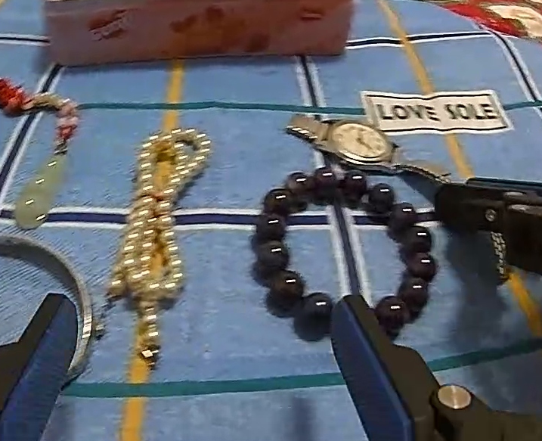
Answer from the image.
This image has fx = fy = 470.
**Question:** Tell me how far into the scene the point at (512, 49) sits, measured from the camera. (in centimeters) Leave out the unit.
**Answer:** 29.8

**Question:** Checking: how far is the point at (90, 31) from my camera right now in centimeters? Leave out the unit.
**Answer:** 24.5

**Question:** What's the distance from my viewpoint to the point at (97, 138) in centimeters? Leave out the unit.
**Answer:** 21.9

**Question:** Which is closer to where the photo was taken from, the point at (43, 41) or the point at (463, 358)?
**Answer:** point at (463, 358)

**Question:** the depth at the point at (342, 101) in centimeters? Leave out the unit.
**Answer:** 26.3

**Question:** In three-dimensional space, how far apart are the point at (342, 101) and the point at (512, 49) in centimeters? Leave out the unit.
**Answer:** 15.6

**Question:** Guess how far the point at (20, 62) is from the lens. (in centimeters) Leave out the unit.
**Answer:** 25.4

